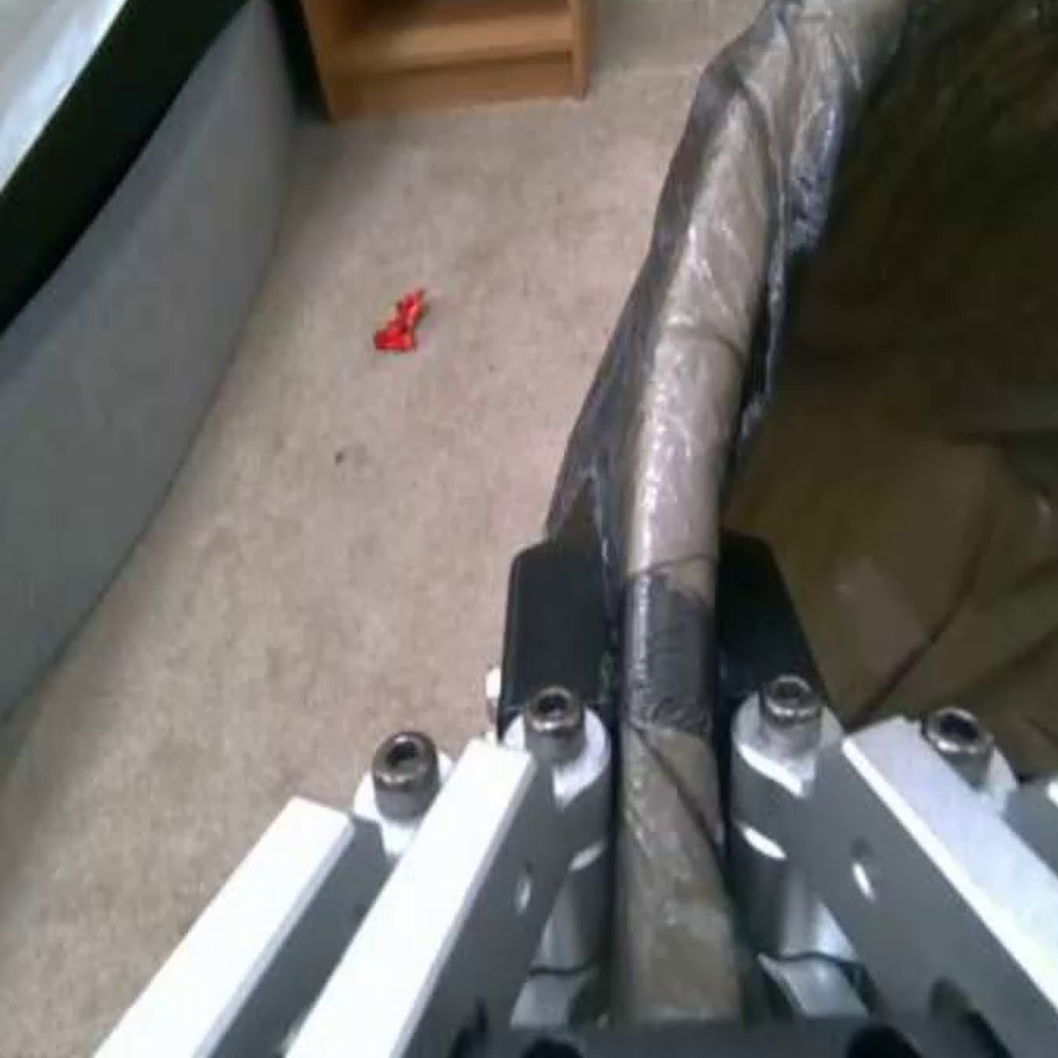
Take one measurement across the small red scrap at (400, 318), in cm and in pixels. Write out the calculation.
Real size ≈ 6.4 cm
Edges: (392, 351), (407, 293)
Size in the image = √((407 − 392)² + (351 − 293)²) = 60 px
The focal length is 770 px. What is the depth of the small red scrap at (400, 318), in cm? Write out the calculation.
Depth = focal length × real size / size in the image = 770 × 6.4 / 60 = 82.1 cm
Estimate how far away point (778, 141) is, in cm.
12.6
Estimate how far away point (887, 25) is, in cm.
13.5
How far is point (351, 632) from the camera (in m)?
0.62
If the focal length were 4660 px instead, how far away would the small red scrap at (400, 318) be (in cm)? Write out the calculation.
Depth = focal length × real size / size in the image = 4660 × 6.4 / 60 = 497.1 cm
